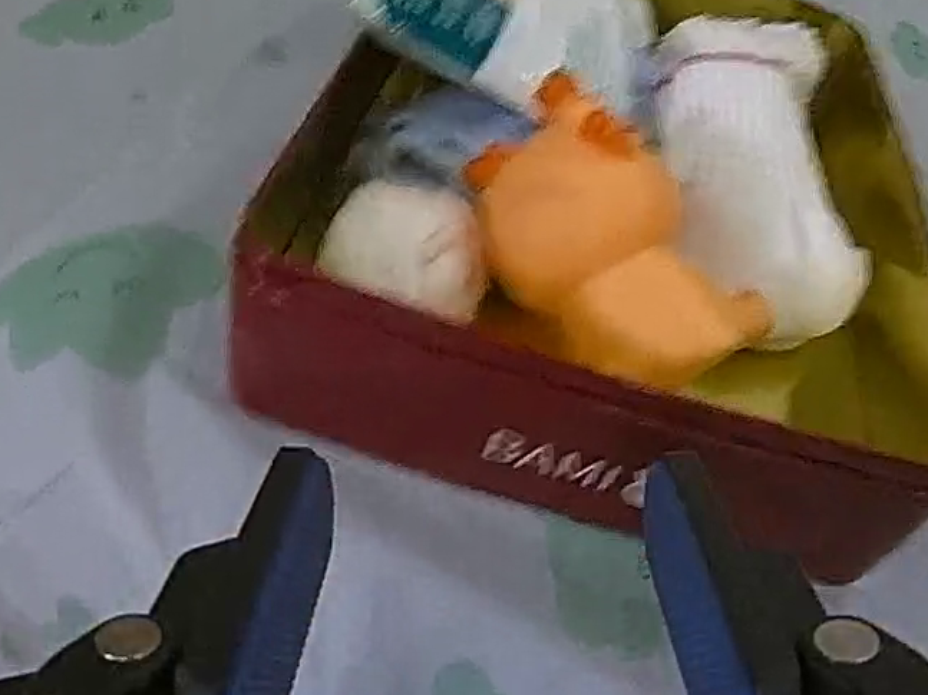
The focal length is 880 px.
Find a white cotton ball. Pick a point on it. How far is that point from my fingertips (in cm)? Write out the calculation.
Where the fingertips would meet: pixel (485, 454), depth ≈ 13.1 cm
White cotton ball: pixel (409, 244), depth ≈ 21.1 cm
Forward = object depth - fingertip depth = 21.1 - 13.1 = 8.0 cm
Right of the fingertips ≈ -1.8 cm
Down from the fingertips ≈ -3.0 cm
Distance = √(forward² + right² + down²) = √(8.0² + (-1.8)² + (-3.0)²) = 8.7 cm
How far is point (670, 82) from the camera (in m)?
0.265
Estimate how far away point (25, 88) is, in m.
0.268
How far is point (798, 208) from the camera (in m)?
0.245
